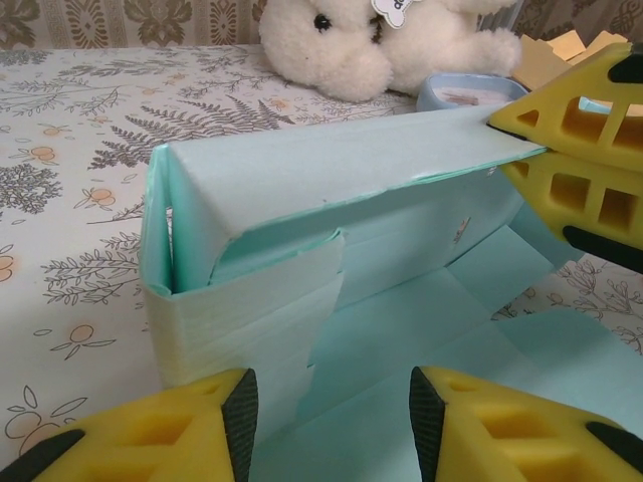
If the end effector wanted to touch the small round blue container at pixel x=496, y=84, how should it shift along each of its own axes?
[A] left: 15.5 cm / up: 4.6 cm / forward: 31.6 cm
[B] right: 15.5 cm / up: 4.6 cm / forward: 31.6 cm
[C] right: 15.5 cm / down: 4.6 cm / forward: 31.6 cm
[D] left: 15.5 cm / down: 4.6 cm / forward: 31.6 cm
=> [B] right: 15.5 cm / up: 4.6 cm / forward: 31.6 cm
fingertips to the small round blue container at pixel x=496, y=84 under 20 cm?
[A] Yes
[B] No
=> [B] No
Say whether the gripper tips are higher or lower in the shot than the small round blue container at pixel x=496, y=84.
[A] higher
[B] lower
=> [B] lower
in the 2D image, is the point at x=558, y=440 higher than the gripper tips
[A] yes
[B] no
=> [B] no
